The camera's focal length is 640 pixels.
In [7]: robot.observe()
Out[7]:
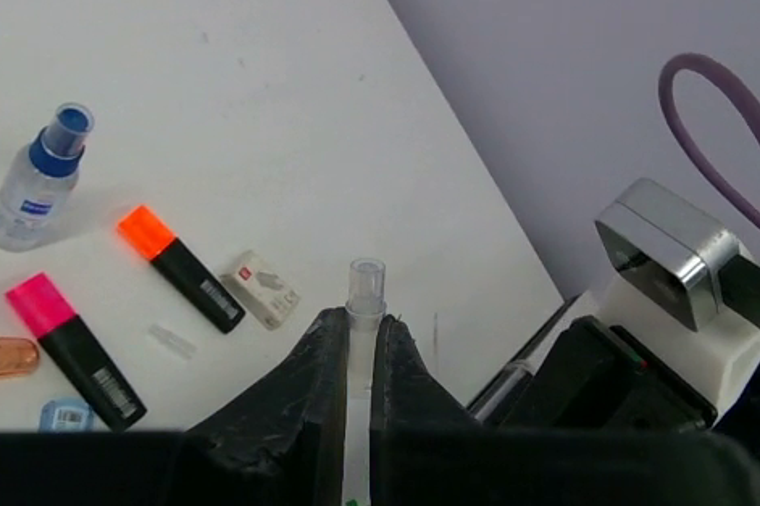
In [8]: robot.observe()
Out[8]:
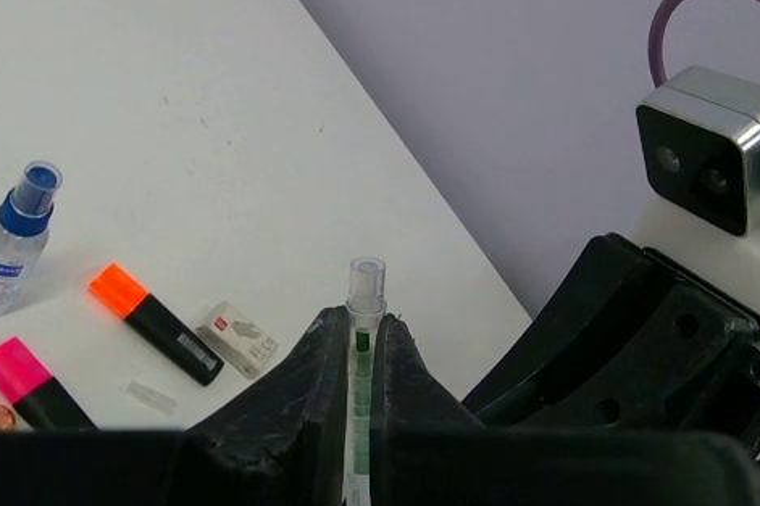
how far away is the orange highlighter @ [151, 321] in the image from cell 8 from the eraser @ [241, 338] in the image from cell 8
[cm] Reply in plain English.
roughly 6.6cm
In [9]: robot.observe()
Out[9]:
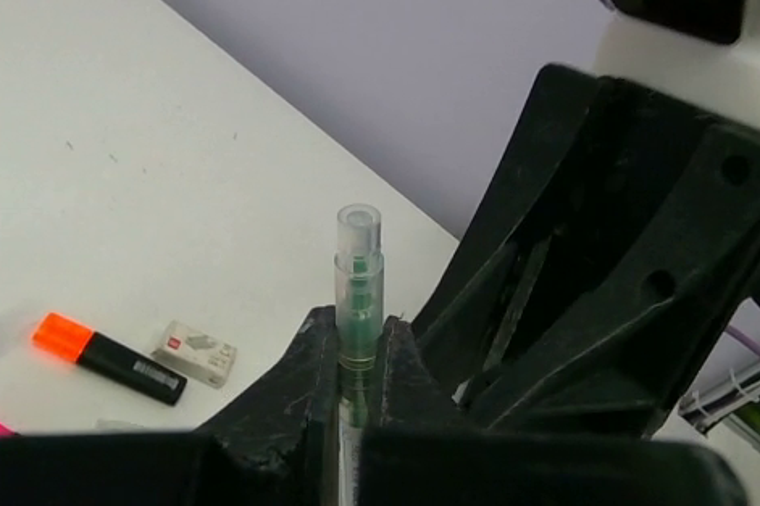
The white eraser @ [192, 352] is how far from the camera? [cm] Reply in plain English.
46.8cm from the camera.
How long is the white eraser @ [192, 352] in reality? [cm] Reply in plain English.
About 5.6cm, I think.
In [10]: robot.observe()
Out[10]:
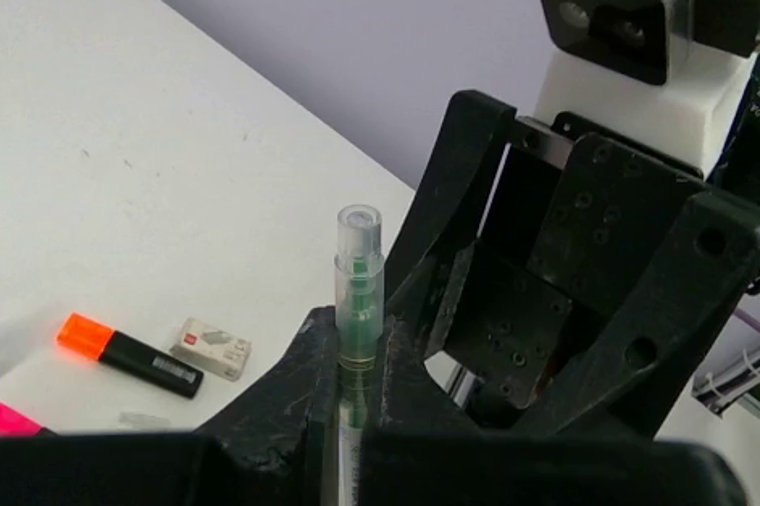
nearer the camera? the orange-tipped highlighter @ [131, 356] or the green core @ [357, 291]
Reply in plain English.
The green core.
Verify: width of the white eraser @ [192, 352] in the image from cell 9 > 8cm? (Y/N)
N.
